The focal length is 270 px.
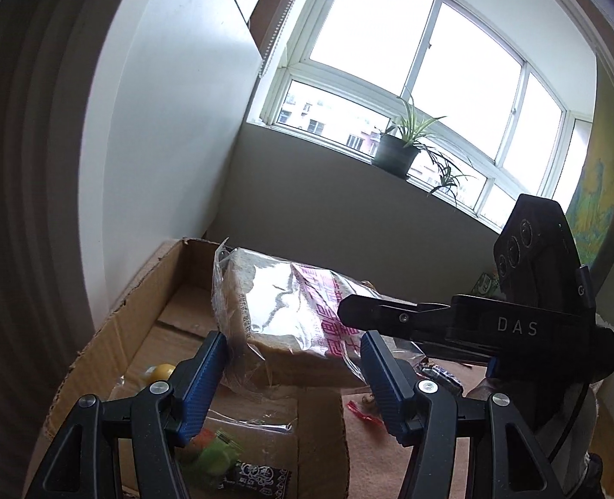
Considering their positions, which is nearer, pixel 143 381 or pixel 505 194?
pixel 143 381

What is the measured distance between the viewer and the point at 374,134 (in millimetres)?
1490

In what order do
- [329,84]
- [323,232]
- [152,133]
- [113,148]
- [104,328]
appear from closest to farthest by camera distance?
[104,328], [113,148], [152,133], [323,232], [329,84]

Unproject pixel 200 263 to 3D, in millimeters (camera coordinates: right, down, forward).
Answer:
(-124, 15, 292)

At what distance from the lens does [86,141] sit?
0.12 metres

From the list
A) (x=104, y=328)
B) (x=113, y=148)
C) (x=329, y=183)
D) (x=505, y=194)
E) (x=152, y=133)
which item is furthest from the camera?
(x=505, y=194)

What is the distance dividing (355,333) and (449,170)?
0.73 m

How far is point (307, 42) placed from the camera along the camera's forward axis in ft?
3.84

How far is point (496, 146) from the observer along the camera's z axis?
1529 mm

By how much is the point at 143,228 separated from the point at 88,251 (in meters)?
0.14

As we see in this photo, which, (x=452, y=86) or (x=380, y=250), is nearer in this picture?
(x=380, y=250)

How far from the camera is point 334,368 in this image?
0.11m

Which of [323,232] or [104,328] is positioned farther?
[323,232]

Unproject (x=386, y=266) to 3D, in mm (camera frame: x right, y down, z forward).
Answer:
(295, 60, 950)

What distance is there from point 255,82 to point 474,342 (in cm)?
80.2

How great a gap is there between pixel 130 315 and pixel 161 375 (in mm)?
55

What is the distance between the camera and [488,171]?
62.04 inches

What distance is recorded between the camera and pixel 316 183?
806 mm

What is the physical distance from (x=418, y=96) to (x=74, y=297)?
1.84m

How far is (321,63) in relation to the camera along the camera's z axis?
4.081 ft

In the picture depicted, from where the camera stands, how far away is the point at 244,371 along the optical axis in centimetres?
9.8

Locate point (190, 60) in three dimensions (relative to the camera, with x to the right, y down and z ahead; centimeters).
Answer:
(-13.3, -22.8, 23.2)

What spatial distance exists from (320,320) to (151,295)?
0.17 meters
